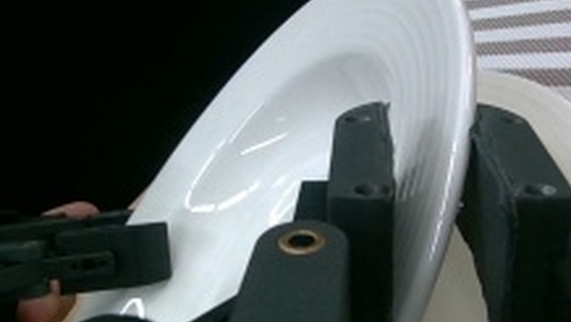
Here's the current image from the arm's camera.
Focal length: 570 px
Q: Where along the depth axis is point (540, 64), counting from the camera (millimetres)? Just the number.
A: 248
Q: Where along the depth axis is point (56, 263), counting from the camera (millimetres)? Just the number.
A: 235
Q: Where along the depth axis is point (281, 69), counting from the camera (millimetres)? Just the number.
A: 216
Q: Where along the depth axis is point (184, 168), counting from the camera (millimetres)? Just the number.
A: 251
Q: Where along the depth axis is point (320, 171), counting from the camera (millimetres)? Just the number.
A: 212
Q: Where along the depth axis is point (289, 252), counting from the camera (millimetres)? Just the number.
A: 70
